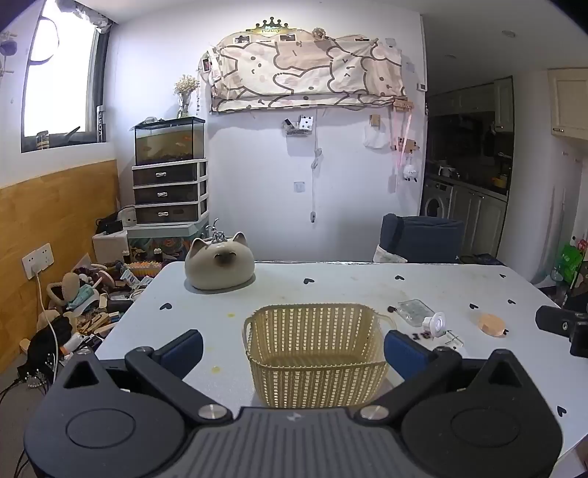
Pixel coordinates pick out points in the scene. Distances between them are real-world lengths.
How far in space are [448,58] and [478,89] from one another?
681mm

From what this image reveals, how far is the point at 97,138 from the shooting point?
3.601 feet

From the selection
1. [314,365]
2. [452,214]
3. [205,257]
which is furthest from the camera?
[452,214]

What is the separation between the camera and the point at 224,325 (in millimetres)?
523

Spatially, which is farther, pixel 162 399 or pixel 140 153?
pixel 140 153

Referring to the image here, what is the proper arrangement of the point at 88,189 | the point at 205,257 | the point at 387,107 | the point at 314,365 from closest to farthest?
1. the point at 314,365
2. the point at 205,257
3. the point at 88,189
4. the point at 387,107

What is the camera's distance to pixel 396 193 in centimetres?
137.0

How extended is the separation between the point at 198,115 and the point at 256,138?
1.080 feet

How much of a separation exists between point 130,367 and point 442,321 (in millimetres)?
556

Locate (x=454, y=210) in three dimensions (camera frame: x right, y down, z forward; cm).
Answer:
(176.0, -62.7, 255.3)

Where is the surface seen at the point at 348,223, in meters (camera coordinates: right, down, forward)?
(0.298, -0.244, 1.431)

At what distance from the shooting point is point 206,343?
0.468 metres

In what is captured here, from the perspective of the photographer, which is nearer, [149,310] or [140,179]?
[149,310]

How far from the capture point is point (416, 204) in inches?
54.97

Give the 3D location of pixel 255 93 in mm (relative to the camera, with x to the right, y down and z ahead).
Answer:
(-175, -835, 1104)

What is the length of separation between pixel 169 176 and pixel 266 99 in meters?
0.581

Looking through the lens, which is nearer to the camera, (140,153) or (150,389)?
(150,389)

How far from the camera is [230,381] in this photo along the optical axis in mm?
391

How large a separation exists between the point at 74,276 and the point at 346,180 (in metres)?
1.330

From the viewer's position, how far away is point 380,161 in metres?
1.297

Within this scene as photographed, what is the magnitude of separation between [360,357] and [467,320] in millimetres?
307

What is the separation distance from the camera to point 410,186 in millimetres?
1351

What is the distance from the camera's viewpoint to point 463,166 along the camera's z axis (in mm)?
2551
